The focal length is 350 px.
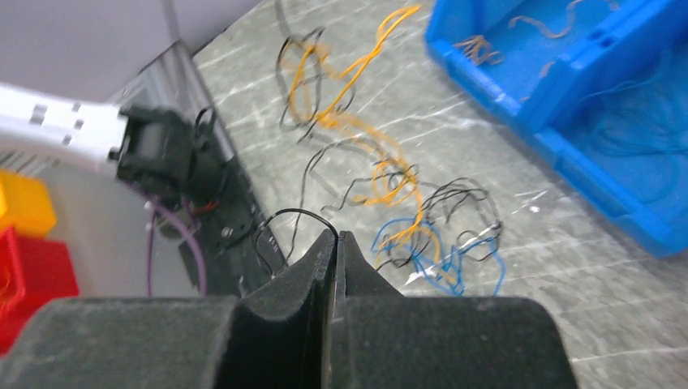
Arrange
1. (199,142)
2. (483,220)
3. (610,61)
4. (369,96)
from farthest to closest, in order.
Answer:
(199,142) > (369,96) > (483,220) > (610,61)

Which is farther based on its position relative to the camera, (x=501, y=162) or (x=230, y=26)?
(x=230, y=26)

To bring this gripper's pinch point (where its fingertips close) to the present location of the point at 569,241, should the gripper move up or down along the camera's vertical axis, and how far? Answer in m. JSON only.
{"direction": "down", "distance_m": 0.029}

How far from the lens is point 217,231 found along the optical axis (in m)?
0.459

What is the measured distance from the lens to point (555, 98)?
295 mm

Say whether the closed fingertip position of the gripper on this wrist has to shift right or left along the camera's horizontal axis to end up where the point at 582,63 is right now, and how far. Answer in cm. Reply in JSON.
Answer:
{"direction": "right", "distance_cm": 18.7}

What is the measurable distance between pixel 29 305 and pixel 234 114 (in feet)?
1.204

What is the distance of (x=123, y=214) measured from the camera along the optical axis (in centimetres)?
52.8

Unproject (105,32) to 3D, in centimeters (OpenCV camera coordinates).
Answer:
(-38.2, -25.0, 54.2)

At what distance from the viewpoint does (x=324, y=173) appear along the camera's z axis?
44.6 centimetres

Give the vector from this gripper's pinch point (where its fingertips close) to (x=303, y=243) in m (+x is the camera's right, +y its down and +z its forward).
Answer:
(-0.051, 0.042, 0.276)

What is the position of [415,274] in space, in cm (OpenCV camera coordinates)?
(6.9, 8.6, 37.4)

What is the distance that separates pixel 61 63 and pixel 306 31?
388 mm

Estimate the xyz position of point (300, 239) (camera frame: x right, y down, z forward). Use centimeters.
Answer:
(-6.1, 5.7, 42.9)

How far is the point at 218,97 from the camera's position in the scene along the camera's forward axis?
54.6cm

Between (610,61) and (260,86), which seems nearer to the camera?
(610,61)

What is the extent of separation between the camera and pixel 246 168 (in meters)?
0.487

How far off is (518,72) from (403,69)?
136 mm

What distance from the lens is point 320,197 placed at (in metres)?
0.437

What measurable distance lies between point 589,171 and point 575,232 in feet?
0.230

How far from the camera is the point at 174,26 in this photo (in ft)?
1.932

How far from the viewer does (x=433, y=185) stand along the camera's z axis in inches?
15.60

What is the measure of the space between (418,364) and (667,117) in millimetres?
441

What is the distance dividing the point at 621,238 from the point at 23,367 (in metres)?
0.407

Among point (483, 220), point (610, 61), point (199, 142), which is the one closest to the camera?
point (610, 61)

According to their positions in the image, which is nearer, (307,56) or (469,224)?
(469,224)

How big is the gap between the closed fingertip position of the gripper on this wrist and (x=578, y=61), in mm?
253
